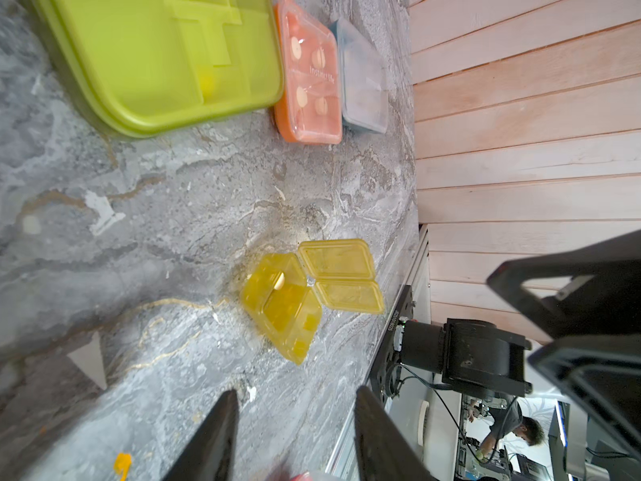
Of the pair point (314, 227) and point (544, 163), the one farther out is point (544, 163).
Of the two, point (250, 27) and point (385, 349), the one nearest the camera is point (250, 27).
The segment joining point (250, 27) and point (544, 163) has a length of 60 centimetres.
distance from point (314, 227) to point (385, 349) is roughly 24 centimetres
